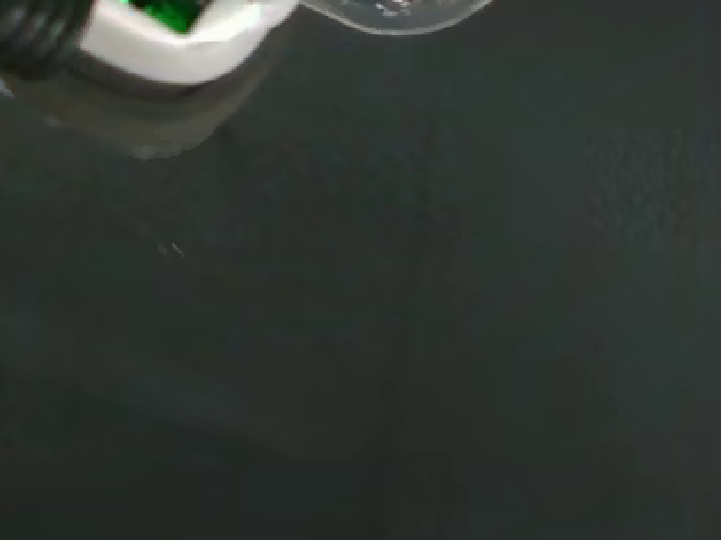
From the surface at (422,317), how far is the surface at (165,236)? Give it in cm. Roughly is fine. 11 cm.
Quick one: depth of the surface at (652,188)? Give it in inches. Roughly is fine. 22 in.
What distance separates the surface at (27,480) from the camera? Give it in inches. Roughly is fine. 13 in.
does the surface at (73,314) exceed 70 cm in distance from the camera No.
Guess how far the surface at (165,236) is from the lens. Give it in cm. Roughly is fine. 39 cm.
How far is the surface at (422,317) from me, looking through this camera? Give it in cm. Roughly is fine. 44 cm.
